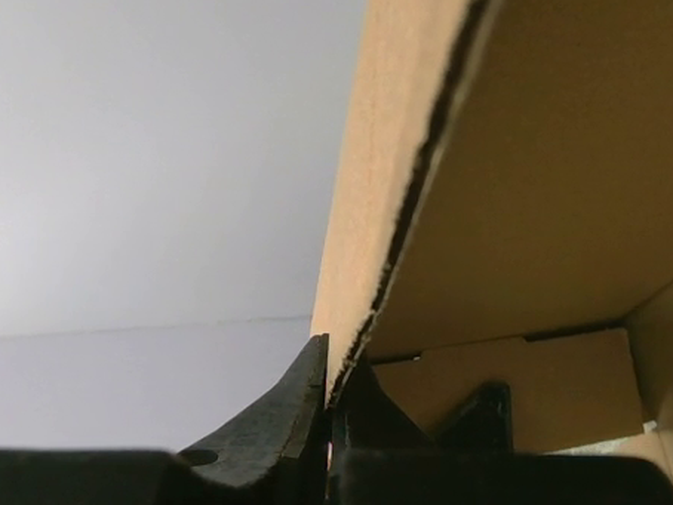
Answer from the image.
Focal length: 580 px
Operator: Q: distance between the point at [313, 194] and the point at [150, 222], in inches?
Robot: 8.0 inches
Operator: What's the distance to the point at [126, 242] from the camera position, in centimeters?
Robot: 75.3 centimeters
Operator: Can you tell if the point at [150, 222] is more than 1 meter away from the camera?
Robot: no
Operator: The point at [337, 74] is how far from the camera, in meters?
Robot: 0.590 meters
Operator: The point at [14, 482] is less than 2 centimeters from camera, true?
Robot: no
